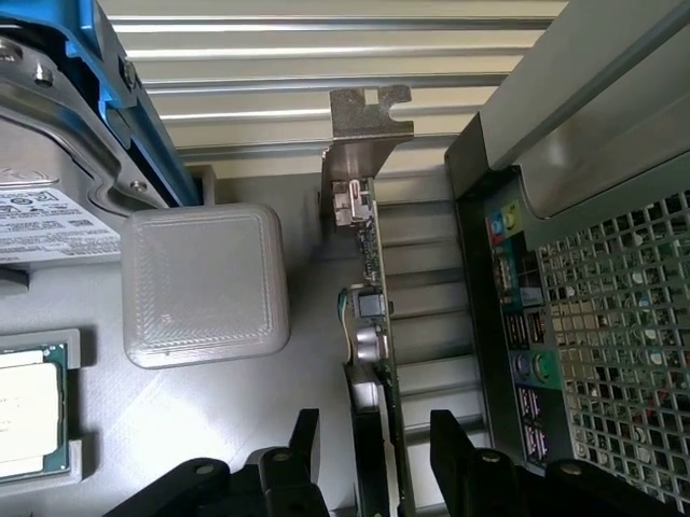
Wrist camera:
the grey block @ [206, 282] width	28 millimeters.
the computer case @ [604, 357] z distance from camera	149 millimeters.
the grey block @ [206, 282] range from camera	73 millimeters.
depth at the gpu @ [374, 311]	137 millimeters.
